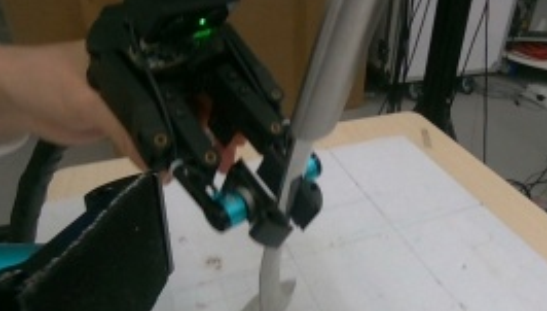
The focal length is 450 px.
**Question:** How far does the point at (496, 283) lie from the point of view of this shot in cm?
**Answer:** 43.1 cm

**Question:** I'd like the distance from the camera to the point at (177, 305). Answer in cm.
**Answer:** 42.7 cm

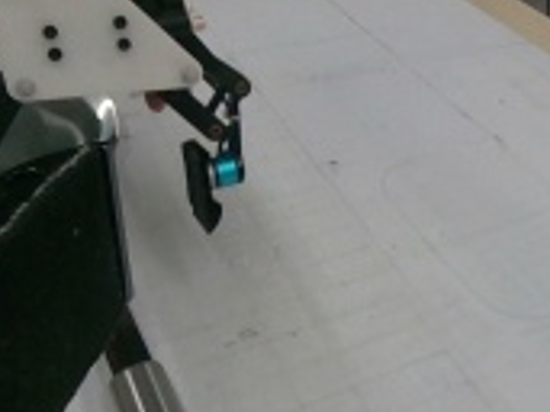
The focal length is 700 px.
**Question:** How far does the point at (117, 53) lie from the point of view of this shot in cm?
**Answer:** 23.7 cm

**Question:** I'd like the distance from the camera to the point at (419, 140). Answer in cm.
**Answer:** 46.5 cm

